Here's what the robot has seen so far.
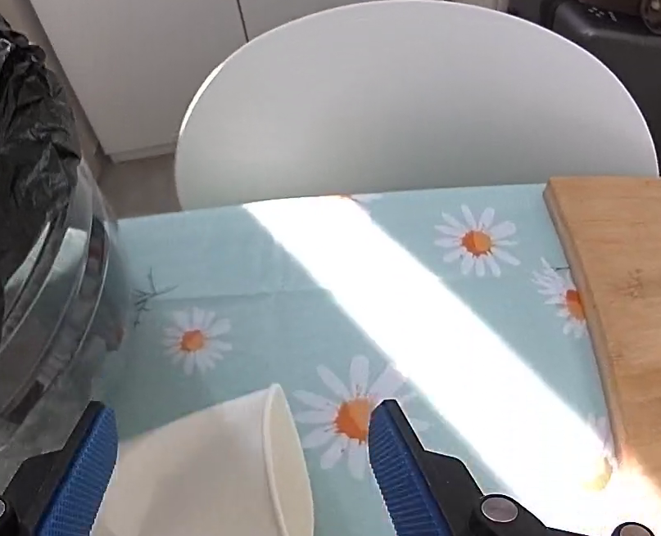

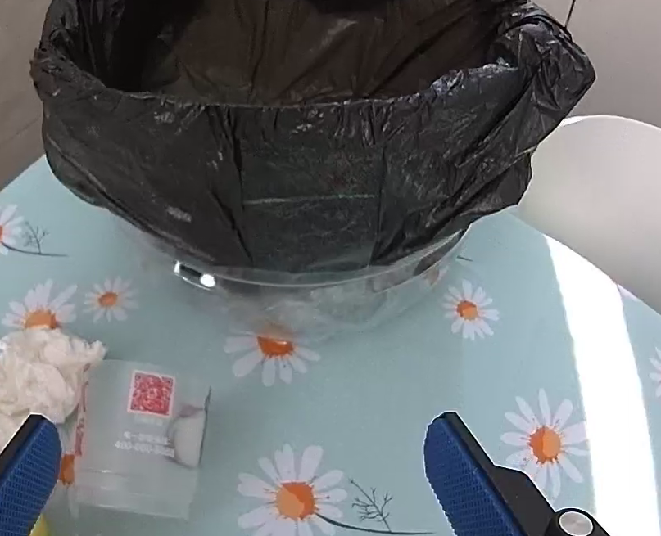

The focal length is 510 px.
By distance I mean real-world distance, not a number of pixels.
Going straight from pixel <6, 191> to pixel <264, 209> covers 313 mm.
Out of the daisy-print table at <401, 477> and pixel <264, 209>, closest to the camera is pixel <264, 209>.
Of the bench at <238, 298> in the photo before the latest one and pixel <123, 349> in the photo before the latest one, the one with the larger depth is the bench at <238, 298> in the photo before the latest one.
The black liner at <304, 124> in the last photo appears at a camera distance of 145 mm.
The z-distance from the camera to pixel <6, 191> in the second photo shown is 361 mm.
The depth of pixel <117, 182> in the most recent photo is 181 mm.
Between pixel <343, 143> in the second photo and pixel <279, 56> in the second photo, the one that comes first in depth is pixel <343, 143> in the second photo.
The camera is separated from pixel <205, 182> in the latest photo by 164 mm.
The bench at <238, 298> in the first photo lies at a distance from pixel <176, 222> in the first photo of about 79 mm.
